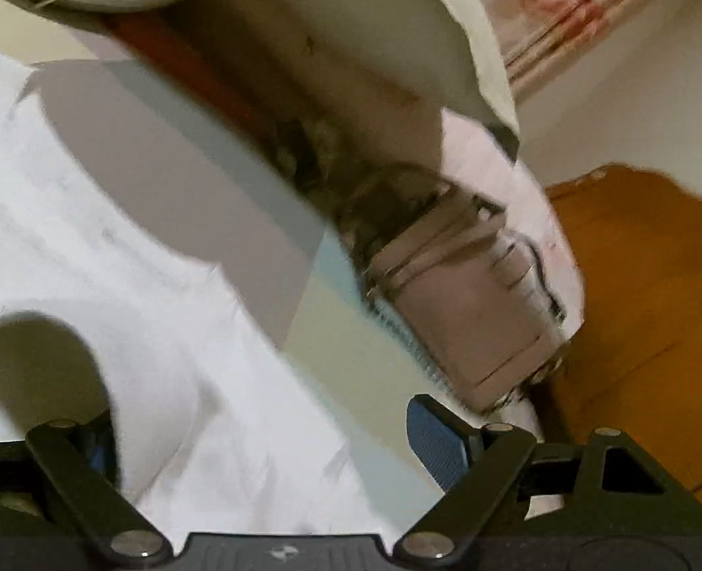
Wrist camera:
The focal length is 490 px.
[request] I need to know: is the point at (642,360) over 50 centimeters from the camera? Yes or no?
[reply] yes
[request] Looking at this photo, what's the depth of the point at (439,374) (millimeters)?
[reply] I'd say 478 millimeters.
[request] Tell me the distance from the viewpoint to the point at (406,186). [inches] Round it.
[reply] Estimated at 22 inches.
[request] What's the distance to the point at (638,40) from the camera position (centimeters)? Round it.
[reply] Around 196 centimeters.
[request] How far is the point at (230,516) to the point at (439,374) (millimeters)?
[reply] That's roughly 343 millimeters.
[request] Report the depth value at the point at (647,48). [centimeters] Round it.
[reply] Looks like 191 centimeters.
